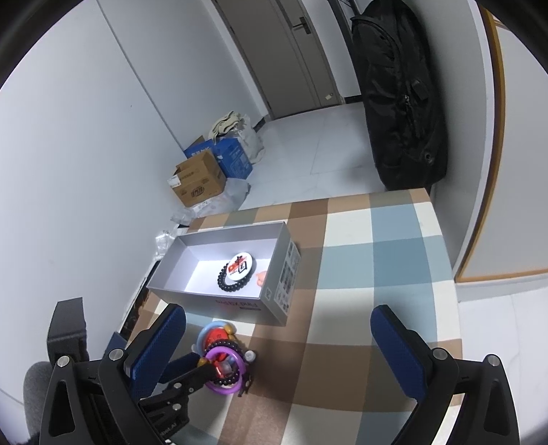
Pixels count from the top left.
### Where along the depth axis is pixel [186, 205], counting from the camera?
About 1.208 meters from the camera.

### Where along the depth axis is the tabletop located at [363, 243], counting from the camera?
About 0.247 meters from the camera.

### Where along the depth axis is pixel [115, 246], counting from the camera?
About 0.869 meters from the camera.

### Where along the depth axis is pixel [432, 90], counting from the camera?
About 0.266 meters from the camera.

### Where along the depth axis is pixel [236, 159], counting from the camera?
About 1.373 meters from the camera.

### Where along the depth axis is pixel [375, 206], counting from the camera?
About 0.282 meters from the camera.

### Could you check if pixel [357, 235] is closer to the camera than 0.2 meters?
no

